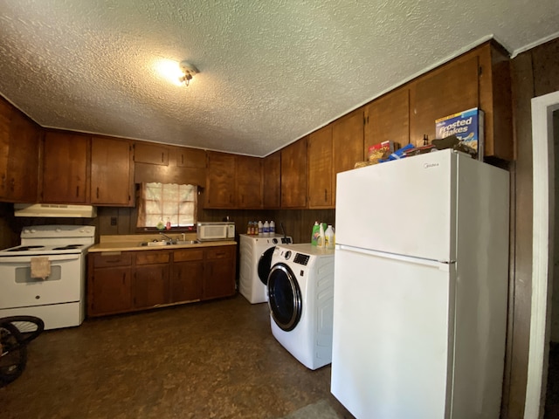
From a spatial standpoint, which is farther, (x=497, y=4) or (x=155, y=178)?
(x=155, y=178)

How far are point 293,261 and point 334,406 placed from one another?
107cm

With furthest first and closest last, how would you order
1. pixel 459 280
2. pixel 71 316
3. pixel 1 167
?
pixel 71 316 → pixel 1 167 → pixel 459 280

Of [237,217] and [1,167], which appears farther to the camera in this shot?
[237,217]

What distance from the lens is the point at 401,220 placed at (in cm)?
120

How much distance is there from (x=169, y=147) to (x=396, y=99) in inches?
118

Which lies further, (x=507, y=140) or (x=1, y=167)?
(x=1, y=167)

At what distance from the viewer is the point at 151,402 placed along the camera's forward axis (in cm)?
164

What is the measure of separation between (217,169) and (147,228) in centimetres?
137

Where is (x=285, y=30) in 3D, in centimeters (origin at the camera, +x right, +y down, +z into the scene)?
(3, -96, 125)

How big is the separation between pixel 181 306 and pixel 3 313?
172 cm

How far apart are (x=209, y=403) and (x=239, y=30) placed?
7.81ft

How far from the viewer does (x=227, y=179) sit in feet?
12.5

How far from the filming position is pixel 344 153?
2.28 m

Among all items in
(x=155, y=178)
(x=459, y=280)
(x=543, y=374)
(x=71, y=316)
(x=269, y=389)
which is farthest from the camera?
(x=155, y=178)

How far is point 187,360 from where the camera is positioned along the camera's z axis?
2.10 m

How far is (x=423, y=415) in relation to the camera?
1102mm

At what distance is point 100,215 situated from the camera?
10.6 feet

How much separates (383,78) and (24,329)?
418cm

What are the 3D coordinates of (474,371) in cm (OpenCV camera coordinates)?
(98, 82, 117)

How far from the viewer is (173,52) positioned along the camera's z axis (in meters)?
1.44

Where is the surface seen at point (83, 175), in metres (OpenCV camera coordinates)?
(-2.48, -0.43, 2.95)

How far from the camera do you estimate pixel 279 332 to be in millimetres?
2332
